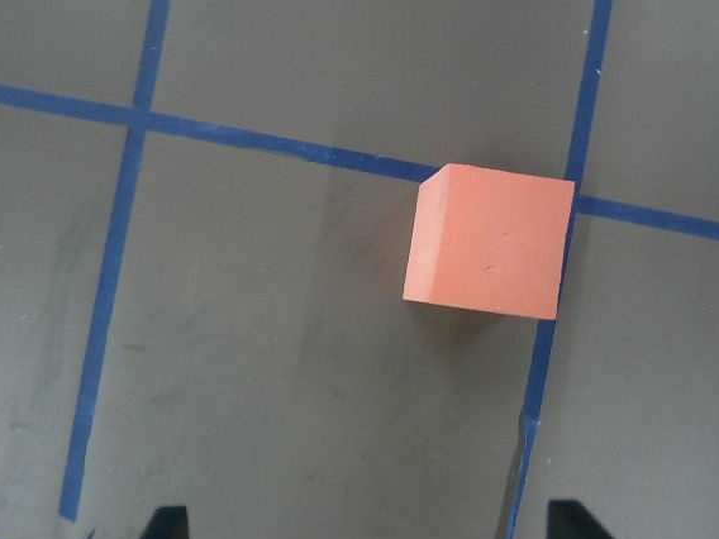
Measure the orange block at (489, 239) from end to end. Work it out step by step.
Real size ≈ 7.3 cm
Opposite edges: (414, 229), (563, 250)
Size in the image = √((563 - 414)² + (250 - 229)²) = 150 px
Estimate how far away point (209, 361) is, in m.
0.311
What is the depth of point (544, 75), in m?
0.315
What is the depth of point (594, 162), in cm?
31.8
